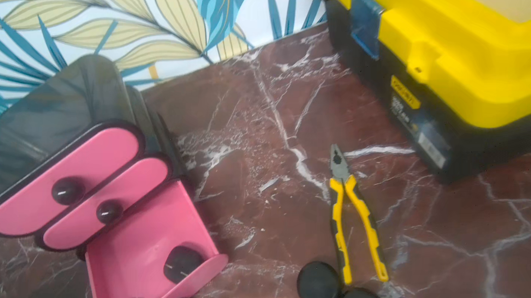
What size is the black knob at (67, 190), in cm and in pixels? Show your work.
Actual size ≈ 2.9 cm
Opposite edges: (62, 178), (73, 203)
Size in pixels = √((73 − 62)² + (203 − 178)²) = 27 px
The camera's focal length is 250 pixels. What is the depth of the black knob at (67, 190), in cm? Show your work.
Depth = focal length × actual size / size in pixels = 250 × 2.9 / 27 = 26.9 cm
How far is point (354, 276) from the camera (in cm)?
28.8
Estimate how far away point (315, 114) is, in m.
0.425
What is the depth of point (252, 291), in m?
0.317
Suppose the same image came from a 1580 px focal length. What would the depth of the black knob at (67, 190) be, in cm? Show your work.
Depth = focal length × actual size / size in pixels = 1580 × 2.9 / 27 = 169.7 cm
